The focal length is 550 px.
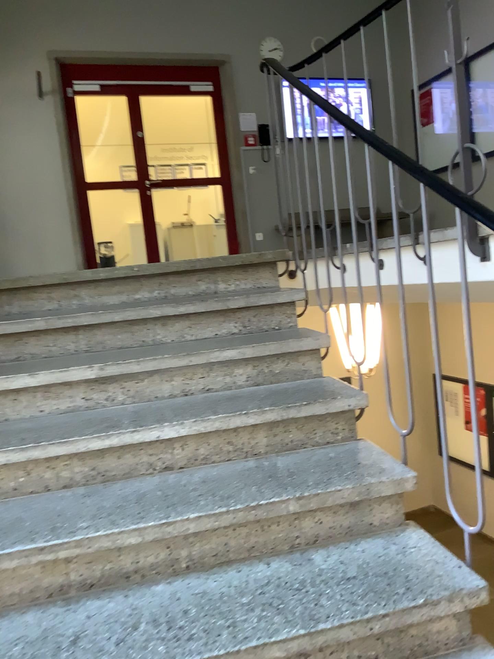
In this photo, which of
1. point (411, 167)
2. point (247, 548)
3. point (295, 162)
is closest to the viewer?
point (247, 548)

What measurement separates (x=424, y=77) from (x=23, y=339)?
1.86 meters

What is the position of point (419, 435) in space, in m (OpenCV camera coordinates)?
(0.48, 0.31, 1.53)

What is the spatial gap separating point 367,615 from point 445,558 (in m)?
0.29

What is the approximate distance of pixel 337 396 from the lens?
1.83m

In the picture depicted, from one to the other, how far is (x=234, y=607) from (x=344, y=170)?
5.42 feet

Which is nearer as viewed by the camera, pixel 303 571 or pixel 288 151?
pixel 303 571

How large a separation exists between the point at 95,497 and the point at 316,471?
0.64 m

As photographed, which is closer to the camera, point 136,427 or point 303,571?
point 303,571

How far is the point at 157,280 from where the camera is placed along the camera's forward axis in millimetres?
2535

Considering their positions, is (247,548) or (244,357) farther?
(244,357)

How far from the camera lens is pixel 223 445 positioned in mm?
1743

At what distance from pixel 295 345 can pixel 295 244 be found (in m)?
0.67

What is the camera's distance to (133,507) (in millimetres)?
1461

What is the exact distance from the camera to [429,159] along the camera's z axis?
206cm

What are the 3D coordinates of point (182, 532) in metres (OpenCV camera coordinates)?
(-0.16, 0.55, 1.42)

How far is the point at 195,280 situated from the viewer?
8.40 ft

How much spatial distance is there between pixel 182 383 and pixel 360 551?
86cm

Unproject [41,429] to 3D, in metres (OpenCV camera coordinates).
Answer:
(-0.63, 0.33, 1.68)

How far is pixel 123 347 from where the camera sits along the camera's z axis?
2.10 m

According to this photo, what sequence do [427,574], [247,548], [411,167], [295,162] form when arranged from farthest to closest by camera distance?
[295,162], [411,167], [247,548], [427,574]

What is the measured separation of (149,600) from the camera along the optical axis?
1317mm

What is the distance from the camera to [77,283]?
2.49 meters
